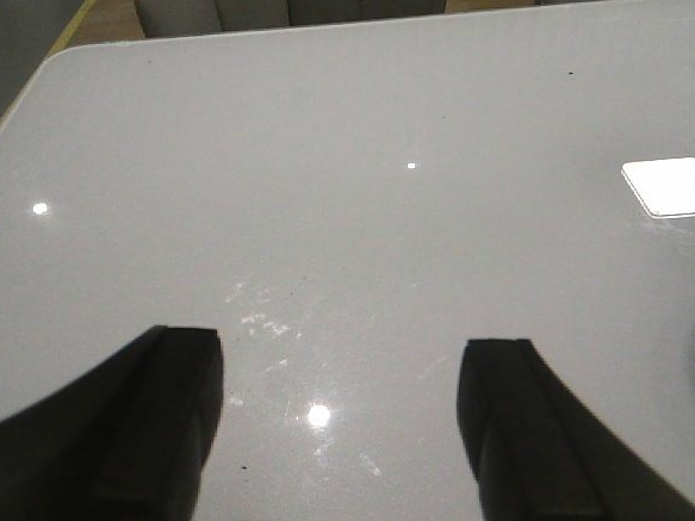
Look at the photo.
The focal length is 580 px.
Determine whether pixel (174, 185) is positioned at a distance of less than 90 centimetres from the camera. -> Yes.
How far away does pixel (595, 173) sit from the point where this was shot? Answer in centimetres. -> About 52.2 centimetres.
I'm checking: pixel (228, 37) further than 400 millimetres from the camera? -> Yes.
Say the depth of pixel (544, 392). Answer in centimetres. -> It's about 9.2 centimetres away.
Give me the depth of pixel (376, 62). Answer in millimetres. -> About 701 millimetres from the camera.
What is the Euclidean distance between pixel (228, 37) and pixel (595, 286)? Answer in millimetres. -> Looks like 581 millimetres.
